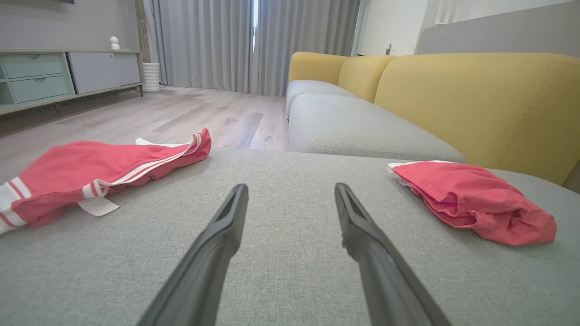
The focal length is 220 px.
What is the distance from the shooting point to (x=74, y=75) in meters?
1.650

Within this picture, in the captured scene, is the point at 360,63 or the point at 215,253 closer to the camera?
the point at 215,253

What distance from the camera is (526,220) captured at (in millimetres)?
253

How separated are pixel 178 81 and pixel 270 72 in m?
1.480

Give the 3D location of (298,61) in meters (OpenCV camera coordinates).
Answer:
(0.102, -1.364, 2.685)

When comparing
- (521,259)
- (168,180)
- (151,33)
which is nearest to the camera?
(521,259)

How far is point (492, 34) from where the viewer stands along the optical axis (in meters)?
1.046

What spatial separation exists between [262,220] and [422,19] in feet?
6.765

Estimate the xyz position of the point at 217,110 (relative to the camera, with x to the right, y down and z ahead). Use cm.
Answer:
(-76.4, -65.7, 232.2)

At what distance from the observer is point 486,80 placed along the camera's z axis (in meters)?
0.726

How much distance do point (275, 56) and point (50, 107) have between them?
2742mm

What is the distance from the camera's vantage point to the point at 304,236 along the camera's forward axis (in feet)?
0.805

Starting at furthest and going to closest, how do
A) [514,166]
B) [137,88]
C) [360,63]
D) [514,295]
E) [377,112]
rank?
[137,88], [360,63], [377,112], [514,166], [514,295]

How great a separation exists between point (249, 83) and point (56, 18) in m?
2.272

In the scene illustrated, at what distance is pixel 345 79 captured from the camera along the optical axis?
2.384m

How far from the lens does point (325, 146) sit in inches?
26.67

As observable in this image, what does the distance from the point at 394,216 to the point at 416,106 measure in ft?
3.410

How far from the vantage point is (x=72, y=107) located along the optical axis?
6.346ft

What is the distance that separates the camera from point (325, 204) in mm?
298

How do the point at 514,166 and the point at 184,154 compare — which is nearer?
the point at 184,154

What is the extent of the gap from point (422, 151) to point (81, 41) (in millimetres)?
3033

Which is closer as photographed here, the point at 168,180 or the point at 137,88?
the point at 168,180

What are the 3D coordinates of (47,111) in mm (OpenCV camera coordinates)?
(-2045, -520, 1760)
